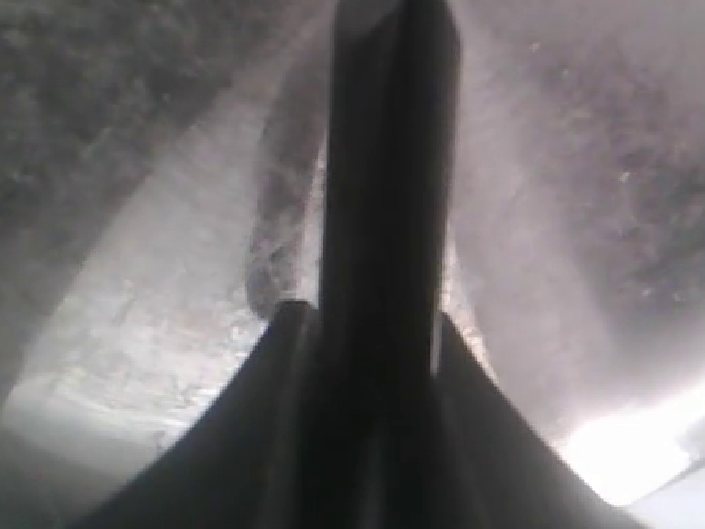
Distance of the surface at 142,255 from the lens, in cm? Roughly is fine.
13cm
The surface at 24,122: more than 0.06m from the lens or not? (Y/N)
Y
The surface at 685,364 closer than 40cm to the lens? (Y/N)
Y
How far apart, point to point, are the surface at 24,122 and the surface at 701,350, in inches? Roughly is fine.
6in
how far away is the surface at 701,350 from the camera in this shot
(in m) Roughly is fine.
0.17m
